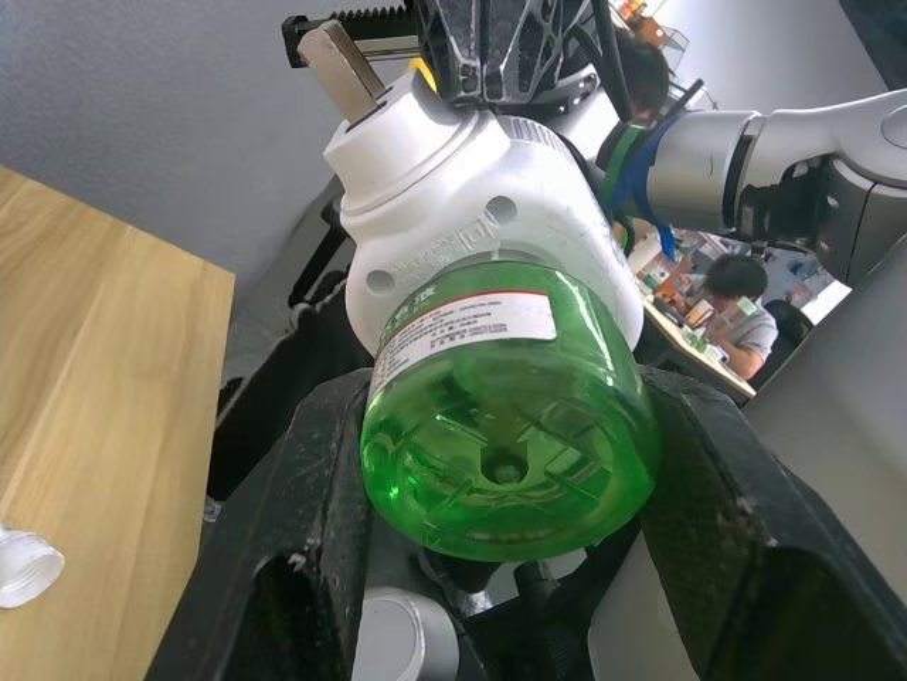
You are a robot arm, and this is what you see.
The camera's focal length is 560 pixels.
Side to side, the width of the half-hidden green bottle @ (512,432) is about 37 millimeters.
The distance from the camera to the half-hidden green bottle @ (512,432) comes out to 73 millimeters.
